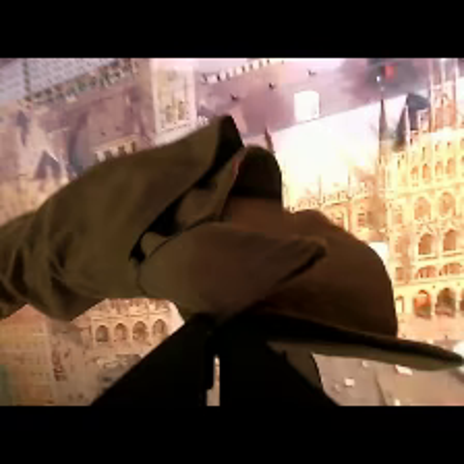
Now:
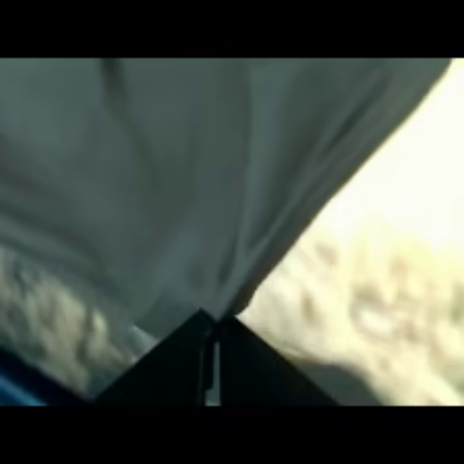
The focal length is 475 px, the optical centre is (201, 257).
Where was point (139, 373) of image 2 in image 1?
on the gripper
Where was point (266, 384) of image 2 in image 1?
on the gripper
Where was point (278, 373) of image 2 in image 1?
on the gripper
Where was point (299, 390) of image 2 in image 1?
on the gripper
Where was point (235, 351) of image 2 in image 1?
on the gripper
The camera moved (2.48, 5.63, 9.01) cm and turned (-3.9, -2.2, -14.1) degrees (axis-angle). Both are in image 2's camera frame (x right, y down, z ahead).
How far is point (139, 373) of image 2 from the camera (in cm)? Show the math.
Same point in image 1: it moves with the camera, so can't triangulate
Depth ≈ 11.5 cm
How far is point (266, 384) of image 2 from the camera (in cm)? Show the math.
Same point in image 1: it moves with the camera, so can't triangulate
Depth ≈ 10.8 cm
